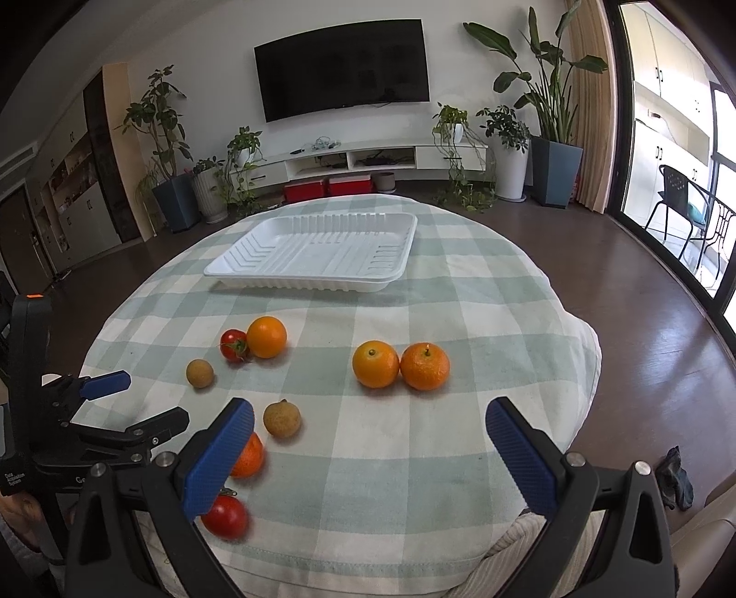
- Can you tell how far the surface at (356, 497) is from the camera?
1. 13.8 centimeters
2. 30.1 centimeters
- 1
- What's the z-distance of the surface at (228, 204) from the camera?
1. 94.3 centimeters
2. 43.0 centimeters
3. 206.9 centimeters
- 3
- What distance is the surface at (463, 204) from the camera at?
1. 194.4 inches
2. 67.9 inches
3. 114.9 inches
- 2
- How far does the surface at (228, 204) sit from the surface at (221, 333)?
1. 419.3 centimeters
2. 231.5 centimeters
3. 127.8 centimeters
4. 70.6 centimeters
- 2
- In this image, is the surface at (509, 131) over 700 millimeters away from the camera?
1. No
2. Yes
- 2
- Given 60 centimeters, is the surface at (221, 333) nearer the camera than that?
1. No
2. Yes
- 2
